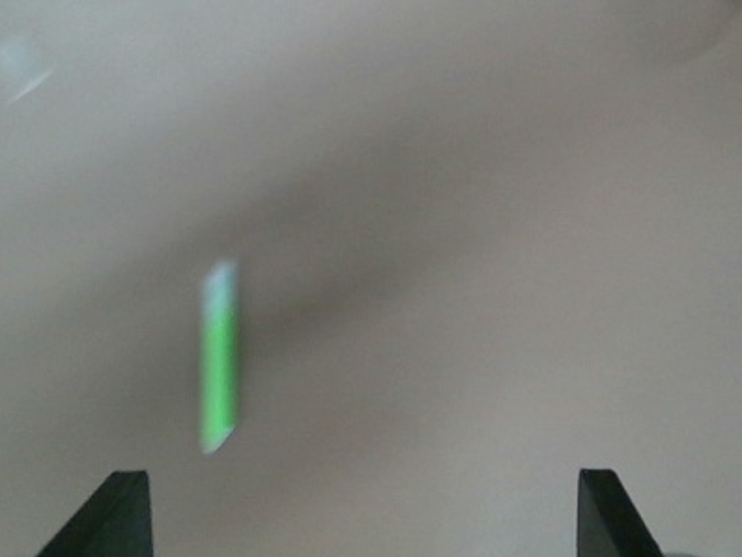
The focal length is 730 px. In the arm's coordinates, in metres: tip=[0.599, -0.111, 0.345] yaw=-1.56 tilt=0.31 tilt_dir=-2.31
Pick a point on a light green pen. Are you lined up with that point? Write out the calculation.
Light green pen: pixel (221, 301)
Where the gripper would land: (278, 158)
Offset right in the image ~ -0.046 m
Offset up in the image ~ -0.097 m
Image right, in the arm's axes = (cos(yaw), sin(yaw)) = (cos(-1.56), sin(-1.56)) = (0.011, -1.000)
Image up, in the arm's axes = (-sin(yaw), cos(yaw)) = (1.000, 0.011)
Move = offset right * image right + offset up * image up = -0.046 * (0.011, -1.000) + (-0.097) * (1.000, 0.011) = (-0.098, 0.045) m
Goal = tip + move = (0.599, -0.111) + (-0.098, 0.045) = (0.501, -0.066) m
Distance to move = sqrt((-0.098)**2 + 0.045**2) = 0.108 m
Lined up (within 0.02 m)? 0.108 >= 0.02, so no
